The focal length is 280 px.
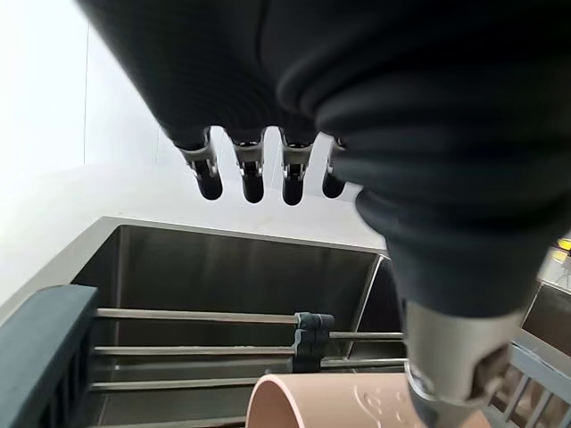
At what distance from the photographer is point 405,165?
6.2 cm

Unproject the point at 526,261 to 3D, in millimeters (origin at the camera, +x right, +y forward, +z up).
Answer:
(51, 61, -7)

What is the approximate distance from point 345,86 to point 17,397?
0.443 ft

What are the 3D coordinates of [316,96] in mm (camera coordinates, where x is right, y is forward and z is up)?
(6, 68, 33)

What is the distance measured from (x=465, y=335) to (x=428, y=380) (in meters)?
0.023

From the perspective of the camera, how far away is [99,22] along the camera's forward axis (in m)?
0.067

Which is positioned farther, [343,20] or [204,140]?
[204,140]

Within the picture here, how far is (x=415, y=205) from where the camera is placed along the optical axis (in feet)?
0.216

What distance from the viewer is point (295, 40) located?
2.33 inches

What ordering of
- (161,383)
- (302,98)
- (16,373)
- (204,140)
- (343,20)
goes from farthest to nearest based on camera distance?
(161,383), (204,140), (16,373), (302,98), (343,20)

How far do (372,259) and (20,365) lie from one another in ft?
1.594

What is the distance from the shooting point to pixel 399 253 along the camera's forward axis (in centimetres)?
7.4

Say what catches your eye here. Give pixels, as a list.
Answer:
- cup (330,402)

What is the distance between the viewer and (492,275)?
0.063m

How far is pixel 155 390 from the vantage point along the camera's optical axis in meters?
0.185

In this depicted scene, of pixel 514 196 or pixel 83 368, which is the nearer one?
pixel 514 196

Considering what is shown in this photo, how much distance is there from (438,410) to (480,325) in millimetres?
36

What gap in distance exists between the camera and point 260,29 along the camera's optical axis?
0.203ft
